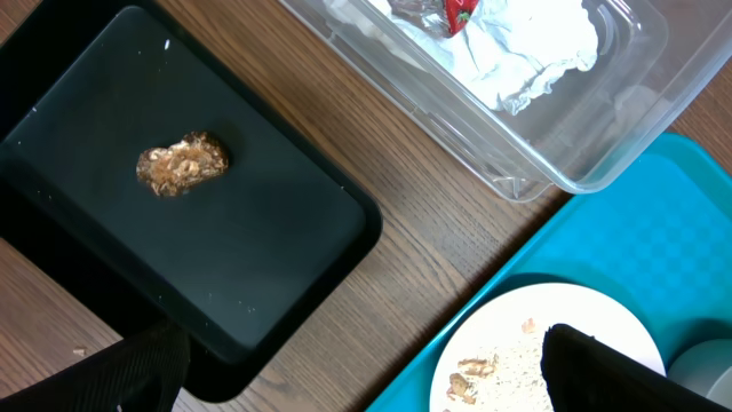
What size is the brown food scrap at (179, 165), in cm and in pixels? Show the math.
True span ≈ 6.6 cm
Edge pixels: (140, 181), (222, 148)
Span in the image = √((222 - 140)² + (181 - 148)²) = 88 px
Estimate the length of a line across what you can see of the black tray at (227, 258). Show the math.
True span ≈ 19.1 cm
Edge pixels: (62, 284), (242, 85)
Span in the image = √((242 - 62)² + (284 - 85)²) = 268 px
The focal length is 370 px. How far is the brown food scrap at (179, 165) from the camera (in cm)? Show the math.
Distance from the camera = focal length × true span / span in the image = 370 × 6.6 / 88 = 27.8 cm
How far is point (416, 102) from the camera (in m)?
0.290
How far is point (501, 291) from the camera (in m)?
0.303
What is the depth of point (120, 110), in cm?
28.9
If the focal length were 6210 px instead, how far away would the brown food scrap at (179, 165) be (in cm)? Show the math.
Distance from the camera = focal length × true span / span in the image = 6210 × 6.6 / 88 = 465.8 cm
